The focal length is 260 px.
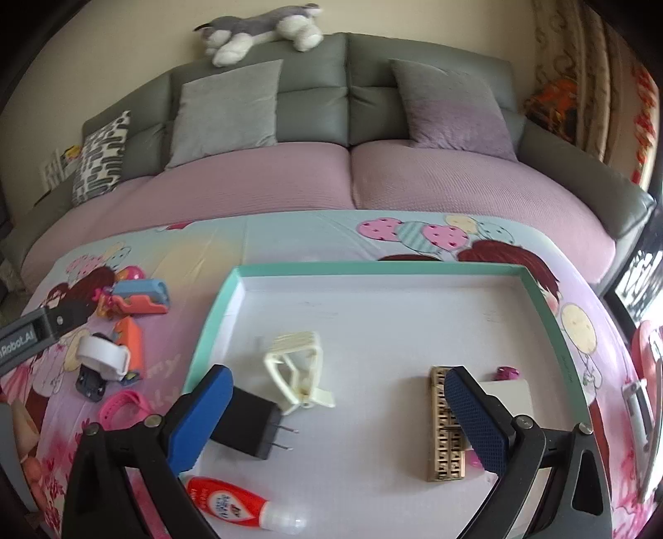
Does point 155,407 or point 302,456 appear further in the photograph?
point 155,407

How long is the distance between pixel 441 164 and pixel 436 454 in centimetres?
59.5

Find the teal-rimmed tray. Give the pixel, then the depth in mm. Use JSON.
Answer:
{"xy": [373, 268], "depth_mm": 223}

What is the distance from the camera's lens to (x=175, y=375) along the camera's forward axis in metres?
0.18

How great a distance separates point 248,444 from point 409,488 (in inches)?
4.07

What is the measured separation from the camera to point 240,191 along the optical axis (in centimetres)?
45.2

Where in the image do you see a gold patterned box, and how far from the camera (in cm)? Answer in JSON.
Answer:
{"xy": [443, 422], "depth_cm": 13.5}

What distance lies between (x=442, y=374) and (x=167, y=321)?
0.26m

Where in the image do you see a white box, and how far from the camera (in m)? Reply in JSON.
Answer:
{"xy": [512, 396], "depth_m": 0.119}

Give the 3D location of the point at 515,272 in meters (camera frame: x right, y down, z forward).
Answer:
(0.183, -0.021, 0.212)

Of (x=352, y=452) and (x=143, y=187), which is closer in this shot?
(x=352, y=452)

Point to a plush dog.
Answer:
[256, 31]

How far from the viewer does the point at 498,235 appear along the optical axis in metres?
0.30

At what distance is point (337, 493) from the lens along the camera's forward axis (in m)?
0.12

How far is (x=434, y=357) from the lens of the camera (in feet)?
0.60

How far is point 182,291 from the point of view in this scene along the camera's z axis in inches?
9.92

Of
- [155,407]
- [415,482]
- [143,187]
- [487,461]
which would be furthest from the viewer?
[143,187]

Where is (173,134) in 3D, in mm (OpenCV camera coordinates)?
(-583, -565, 641)

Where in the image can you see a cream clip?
(296, 370)

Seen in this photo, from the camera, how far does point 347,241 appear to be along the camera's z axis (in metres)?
0.30

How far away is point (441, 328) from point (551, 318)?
110 mm

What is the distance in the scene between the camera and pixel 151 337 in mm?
210

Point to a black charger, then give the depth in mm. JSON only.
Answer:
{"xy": [248, 425], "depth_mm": 131}
